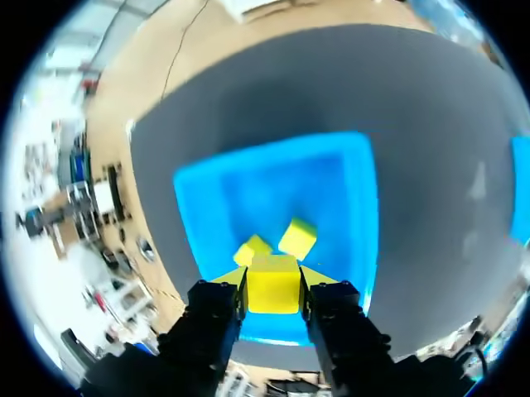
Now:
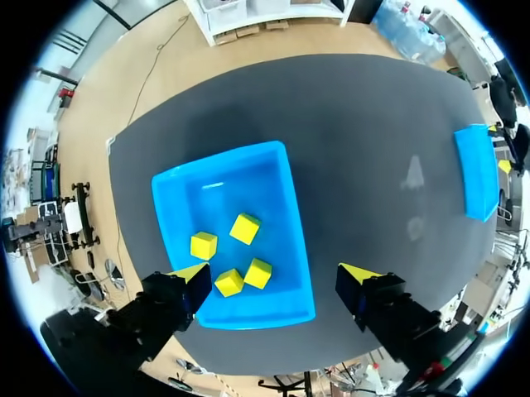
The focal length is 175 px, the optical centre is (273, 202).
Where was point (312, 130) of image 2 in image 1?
[384, 119]
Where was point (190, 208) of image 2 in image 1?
[228, 209]
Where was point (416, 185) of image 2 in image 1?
[479, 196]
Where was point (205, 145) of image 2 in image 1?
[247, 131]
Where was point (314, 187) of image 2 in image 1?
[383, 193]
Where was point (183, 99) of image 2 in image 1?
[214, 75]
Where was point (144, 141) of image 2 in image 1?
[169, 127]
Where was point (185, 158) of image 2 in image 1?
[221, 148]
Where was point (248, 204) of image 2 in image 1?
[302, 209]
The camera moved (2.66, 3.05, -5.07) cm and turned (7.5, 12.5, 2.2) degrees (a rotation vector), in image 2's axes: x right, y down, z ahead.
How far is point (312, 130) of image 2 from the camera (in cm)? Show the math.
Same point in image 1: (384, 119)
Lens distortion: too large to triangulate
Depth by eye ~ 23.3 cm
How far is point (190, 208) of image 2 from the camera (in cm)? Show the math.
Same point in image 1: (228, 209)
Lens distortion: too large to triangulate
Depth by eye ~ 25.1 cm
